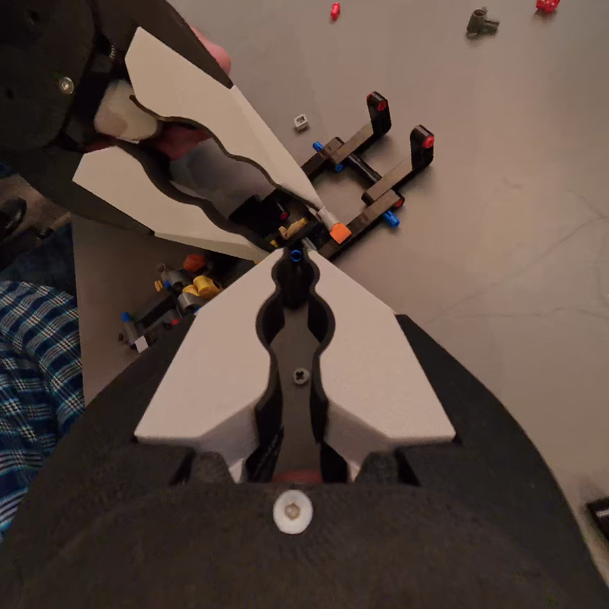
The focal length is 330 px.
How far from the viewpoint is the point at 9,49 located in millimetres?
118

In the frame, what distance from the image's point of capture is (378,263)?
0.165m

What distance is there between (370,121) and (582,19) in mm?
111

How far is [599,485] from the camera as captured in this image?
0.115m

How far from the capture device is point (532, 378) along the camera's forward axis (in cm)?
12.9

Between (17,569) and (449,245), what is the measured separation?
0.164 m

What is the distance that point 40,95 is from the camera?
0.125 m

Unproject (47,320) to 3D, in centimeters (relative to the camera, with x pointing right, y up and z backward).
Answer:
(-20.0, -1.1, -25.5)

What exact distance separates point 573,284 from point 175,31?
0.605 feet

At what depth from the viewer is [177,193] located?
0.509ft

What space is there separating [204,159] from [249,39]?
0.378 ft

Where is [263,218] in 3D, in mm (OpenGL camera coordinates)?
(-23, 50, -186)

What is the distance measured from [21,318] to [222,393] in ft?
0.915

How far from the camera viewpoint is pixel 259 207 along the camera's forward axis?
0.615 ft

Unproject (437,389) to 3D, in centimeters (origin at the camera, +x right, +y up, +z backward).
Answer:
(2.9, -1.8, -7.5)

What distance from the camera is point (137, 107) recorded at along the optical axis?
14.3 centimetres

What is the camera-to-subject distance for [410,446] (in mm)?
66

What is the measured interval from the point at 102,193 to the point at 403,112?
16.3 centimetres
